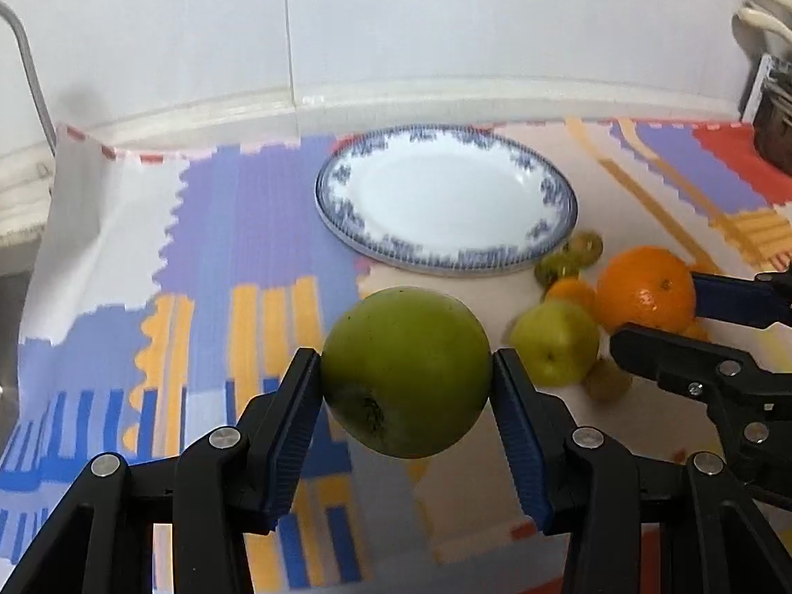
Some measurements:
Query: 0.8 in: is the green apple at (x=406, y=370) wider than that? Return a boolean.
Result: true
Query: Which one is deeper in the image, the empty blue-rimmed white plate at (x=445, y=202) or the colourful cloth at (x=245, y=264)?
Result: My answer is the empty blue-rimmed white plate.
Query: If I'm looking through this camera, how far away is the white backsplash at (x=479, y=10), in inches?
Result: About 15.0 in from the camera.
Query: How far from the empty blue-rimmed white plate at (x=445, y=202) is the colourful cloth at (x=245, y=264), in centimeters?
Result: approx 16.6 cm
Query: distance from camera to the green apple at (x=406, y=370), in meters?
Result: Its depth is about 0.097 m.
